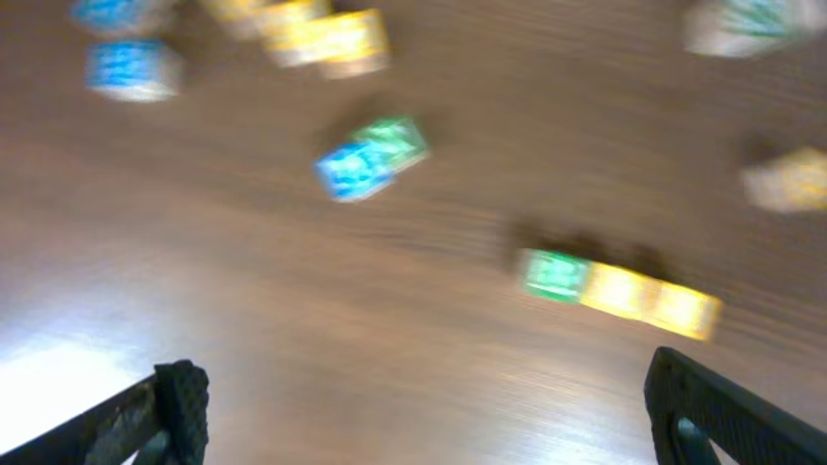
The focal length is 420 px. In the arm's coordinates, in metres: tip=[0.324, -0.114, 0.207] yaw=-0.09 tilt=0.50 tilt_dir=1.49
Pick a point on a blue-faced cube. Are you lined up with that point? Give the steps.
Blue-faced cube: at (133, 70)
Spot straight below the gripper: (414, 290)
Offset right in the picture ≈ -0.195 m
Offset up in the picture ≈ 0.151 m
Picture right, in the arm's axes = (cos(yaw), sin(yaw)) = (cos(-0.09), sin(-0.09)) = (0.996, -0.090)
Picture up, in the arm's axes = (-sin(yaw), cos(yaw)) = (0.090, 0.996)
Move = offset right × picture right + offset up × picture up = -0.195 × (0.996, -0.090) + 0.151 × (0.090, 0.996) = (-0.181, 0.168) m
Target = tip + move = (0.324, -0.114) + (-0.181, 0.168) = (0.143, 0.054) m
Distance to move = √((-0.181)² + 0.168²) = 0.247 m
Lined up (within 0.02 m)? 0.247 ≥ 0.02, so no
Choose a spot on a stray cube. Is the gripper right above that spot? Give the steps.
Stray cube: at (392, 133)
Spot straight below the gripper: (414, 290)
Offset right in the picture ≈ -0.016 m
Offset up in the picture ≈ 0.109 m
Picture right, in the arm's axes = (cos(yaw), sin(yaw)) = (cos(-0.09), sin(-0.09)) = (0.996, -0.090)
Picture up, in the arm's axes = (-sin(yaw), cos(yaw)) = (0.090, 0.996)
Move = offset right × picture right + offset up × picture up = -0.016 × (0.996, -0.090) + 0.109 × (0.090, 0.996) = (-0.006, 0.110) m
Target = tip + move = (0.324, -0.114) + (-0.006, 0.110) = (0.318, -0.004) m
Distance to move = √((-0.006)² + 0.110²) = 0.110 m
Lined up (within 0.02 m)? 0.110 ≥ 0.02, so no
